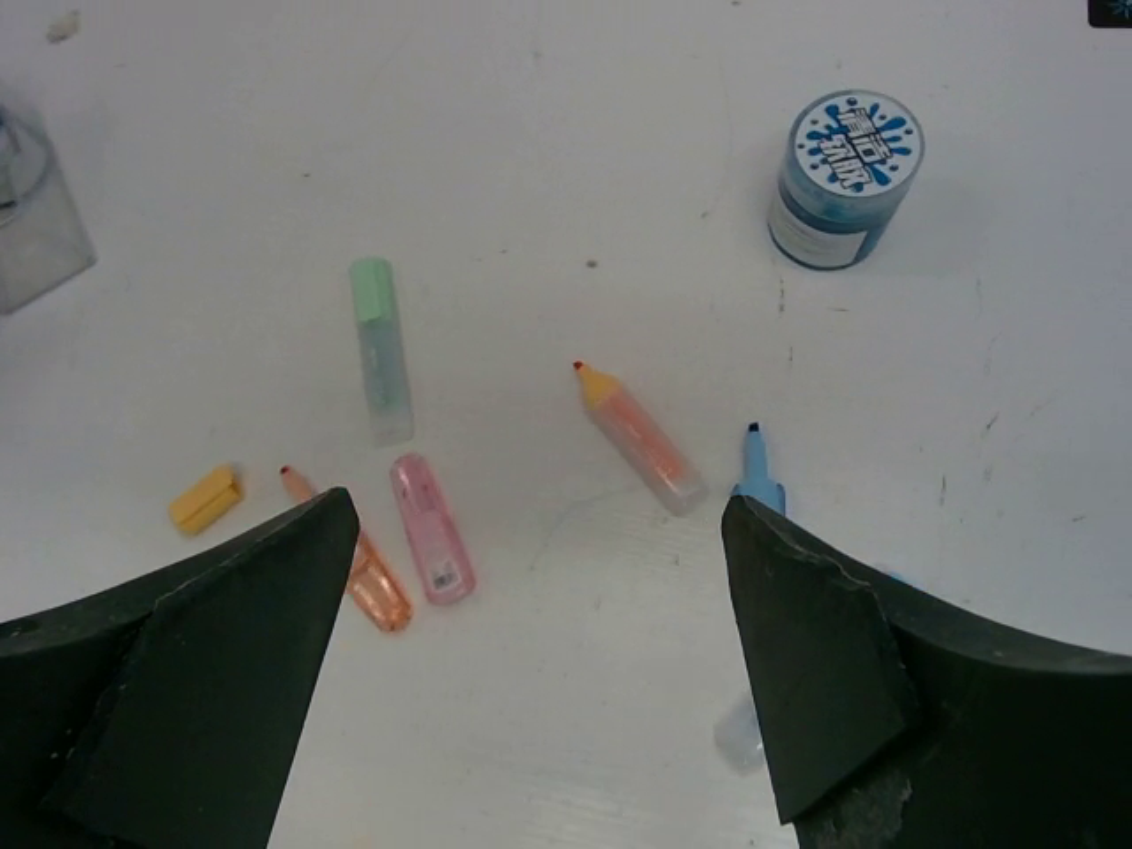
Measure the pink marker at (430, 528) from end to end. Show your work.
Physical size ≈ 8.5 cm
Edges: (404, 457), (456, 600)
Size in pixels = √((456 - 404)² + (600 - 457)²) = 152 px
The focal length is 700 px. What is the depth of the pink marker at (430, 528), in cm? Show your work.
Depth = focal length × physical size / size in pixels = 700 × 8.5 / 152 = 39.1 cm
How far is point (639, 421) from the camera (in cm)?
37.2
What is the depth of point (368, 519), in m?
0.39
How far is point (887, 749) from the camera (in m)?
0.08
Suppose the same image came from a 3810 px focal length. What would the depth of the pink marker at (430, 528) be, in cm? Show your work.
Depth = focal length × physical size / size in pixels = 3810 × 8.5 / 152 = 213.1 cm
